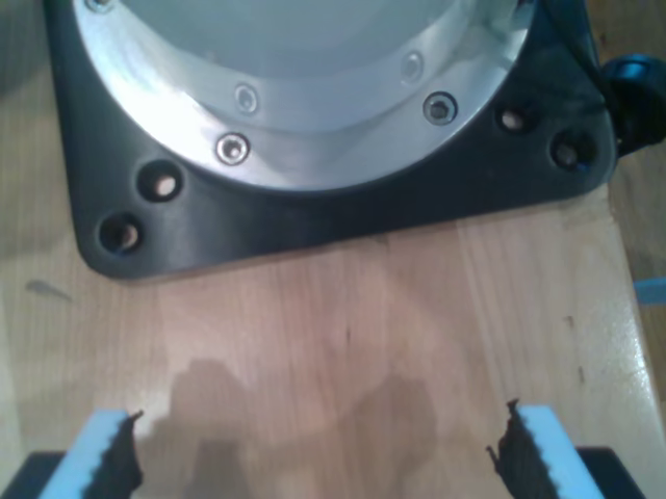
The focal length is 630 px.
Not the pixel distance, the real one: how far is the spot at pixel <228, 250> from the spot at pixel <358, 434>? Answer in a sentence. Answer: As the crow flies, the spot at pixel <228, 250> to the spot at pixel <358, 434> is 2.4 inches.
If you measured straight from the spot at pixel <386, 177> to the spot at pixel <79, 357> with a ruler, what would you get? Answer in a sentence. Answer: In the real scene, the spot at pixel <386, 177> and the spot at pixel <79, 357> are separated by 3.8 inches, point to point.
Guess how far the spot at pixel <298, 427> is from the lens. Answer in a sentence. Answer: The picture puts the spot at pixel <298, 427> at a depth of 6.7 inches.
